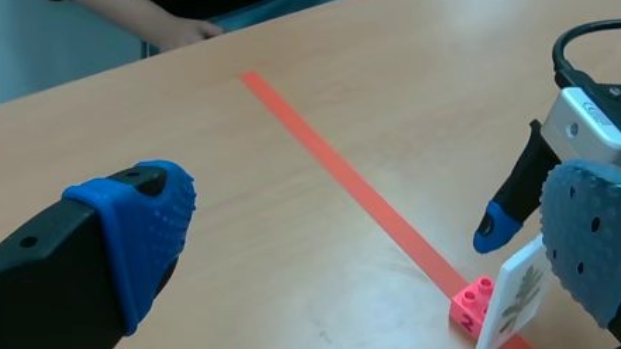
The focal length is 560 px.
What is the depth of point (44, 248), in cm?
8.3
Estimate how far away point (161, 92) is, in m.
0.578
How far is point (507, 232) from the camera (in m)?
0.340
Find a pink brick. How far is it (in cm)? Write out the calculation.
Position in the image: (471, 304)
Edge pixels: (462, 327), (478, 277)
Size in pixels = sqrt((478 - 462)**2 + (327 - 277)**2) = 52 px
True size ~ 3.4 cm
Distance from the camera = focal length * true size / size in pixels = 560 * 3.4 / 52 = 36.6 cm
